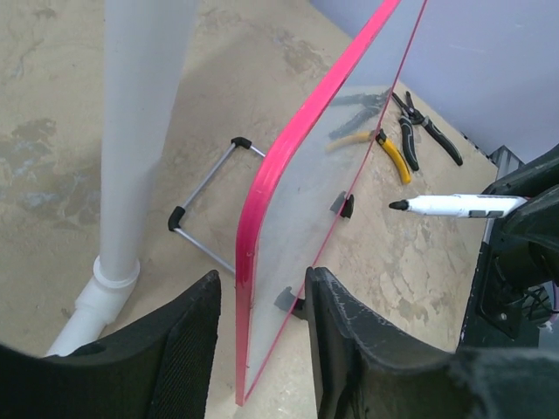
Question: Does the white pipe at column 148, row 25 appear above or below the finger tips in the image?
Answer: The white pipe at column 148, row 25 appears above the finger tips in the image.

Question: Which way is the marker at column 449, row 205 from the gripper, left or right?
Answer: Right, judging by the image.

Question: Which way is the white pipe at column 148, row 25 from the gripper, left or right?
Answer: Left, judging by the image.

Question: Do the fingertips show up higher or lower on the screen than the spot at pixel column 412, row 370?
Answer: The fingertips are higher in the camera image.

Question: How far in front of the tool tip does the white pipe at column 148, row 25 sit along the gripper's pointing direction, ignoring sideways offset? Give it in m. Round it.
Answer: Around 0.03 m forward.

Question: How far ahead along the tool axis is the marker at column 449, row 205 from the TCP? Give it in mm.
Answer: I'd say 19 mm.

